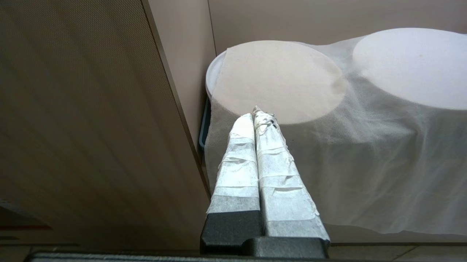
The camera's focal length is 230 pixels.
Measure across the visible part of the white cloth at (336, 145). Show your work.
Actual size ≈ 38.9 cm
Endpoints: (336, 42), (336, 225)
Size in the image = 225 - 42 = 183 px
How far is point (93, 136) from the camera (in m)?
0.32
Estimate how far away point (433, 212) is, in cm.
44.9
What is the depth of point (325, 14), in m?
0.54
